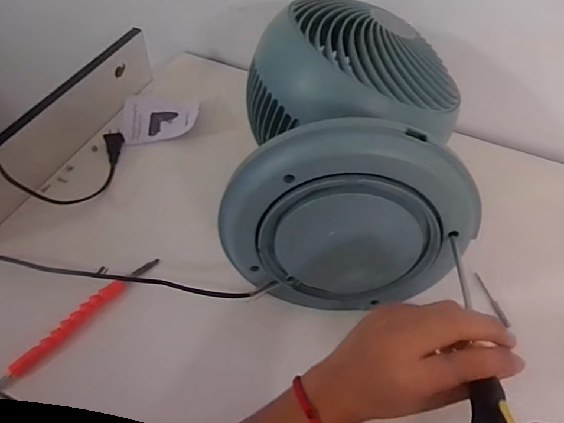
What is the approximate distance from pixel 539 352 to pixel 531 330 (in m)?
0.025

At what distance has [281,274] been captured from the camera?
483 millimetres

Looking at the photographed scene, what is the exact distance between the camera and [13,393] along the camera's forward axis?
484 mm

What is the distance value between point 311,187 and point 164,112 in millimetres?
434

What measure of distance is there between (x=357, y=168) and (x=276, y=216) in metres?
0.086

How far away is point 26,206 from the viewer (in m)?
0.647

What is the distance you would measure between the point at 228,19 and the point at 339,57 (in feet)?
1.517

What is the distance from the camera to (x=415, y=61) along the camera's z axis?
0.499 m

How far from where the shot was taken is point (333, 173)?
0.401 metres

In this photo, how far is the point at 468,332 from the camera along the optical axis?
1.029 feet

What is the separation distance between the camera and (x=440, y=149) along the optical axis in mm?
390

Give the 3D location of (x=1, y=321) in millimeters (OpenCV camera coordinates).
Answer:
(-317, 125, 540)

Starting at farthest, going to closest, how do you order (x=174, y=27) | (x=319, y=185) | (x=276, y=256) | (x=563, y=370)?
(x=174, y=27), (x=563, y=370), (x=276, y=256), (x=319, y=185)

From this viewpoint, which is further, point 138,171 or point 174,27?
point 174,27

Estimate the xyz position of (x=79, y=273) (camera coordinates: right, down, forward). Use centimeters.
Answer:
(-23.4, 7.2, 55.2)

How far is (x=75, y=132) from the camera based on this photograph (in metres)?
0.682

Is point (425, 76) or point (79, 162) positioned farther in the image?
point (79, 162)

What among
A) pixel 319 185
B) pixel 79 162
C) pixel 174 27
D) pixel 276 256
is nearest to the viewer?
pixel 319 185

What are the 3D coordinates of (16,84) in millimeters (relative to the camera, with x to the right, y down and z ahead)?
(-674, -323, 1211)

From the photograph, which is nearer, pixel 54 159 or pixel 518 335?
pixel 518 335

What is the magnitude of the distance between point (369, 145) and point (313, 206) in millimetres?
73

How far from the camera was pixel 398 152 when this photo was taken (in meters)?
0.391

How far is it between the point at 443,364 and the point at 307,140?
197mm
